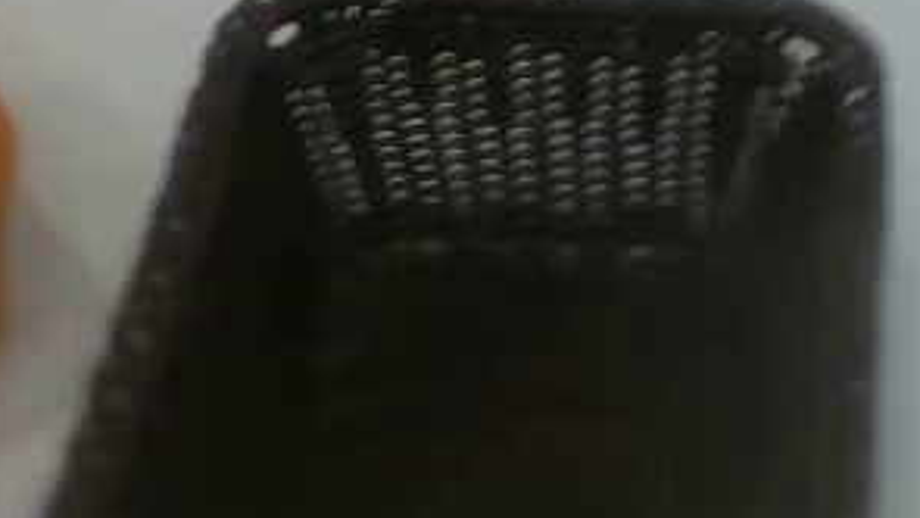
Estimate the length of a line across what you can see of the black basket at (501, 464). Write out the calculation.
Physical span ≈ 20.0 cm
Endpoints: (76, 436), (866, 489)
Apparent span = √((866 - 76)² + (489 - 436)²) = 792 px
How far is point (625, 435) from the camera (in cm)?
58.2
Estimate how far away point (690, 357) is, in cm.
59.7
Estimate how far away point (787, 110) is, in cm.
58.4
